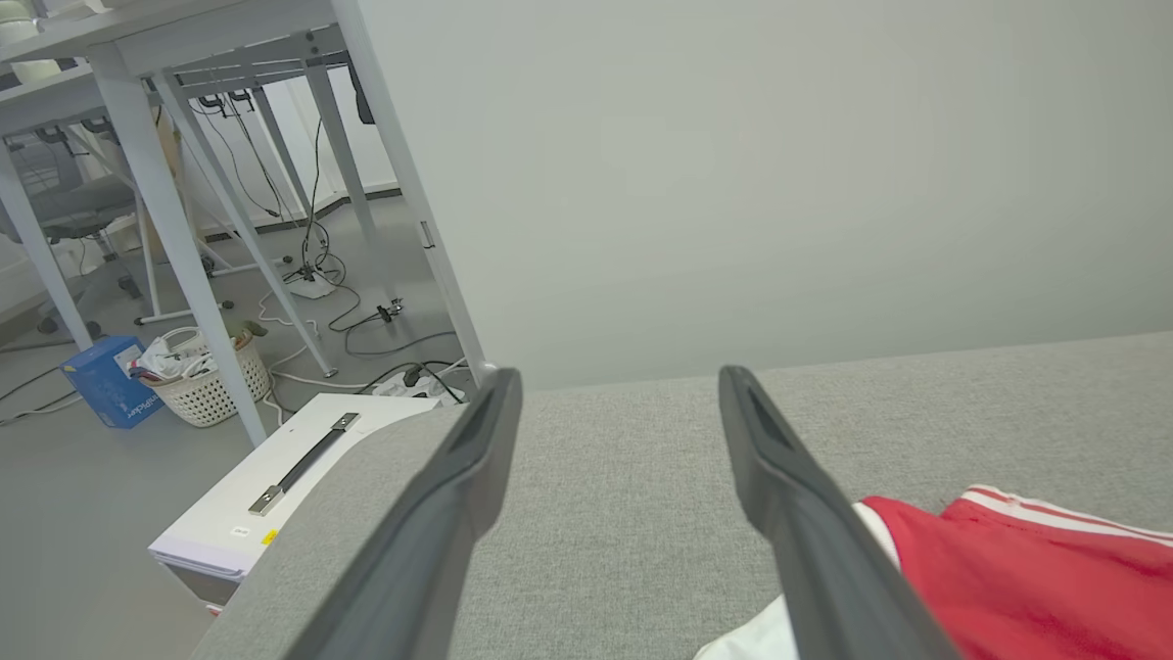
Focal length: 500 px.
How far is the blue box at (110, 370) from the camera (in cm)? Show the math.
True span: about 21.8 cm
Edges: (94, 344), (142, 420)
Span in the image = sqrt((142 - 94)^2 + (420 - 344)^2) = 90 px
Depth = focal length * true span / span in the image = 500 * 21.8 / 90 = 121.1 cm
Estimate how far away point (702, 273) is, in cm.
58.8
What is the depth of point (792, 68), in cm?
45.7
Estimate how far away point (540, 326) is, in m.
0.668
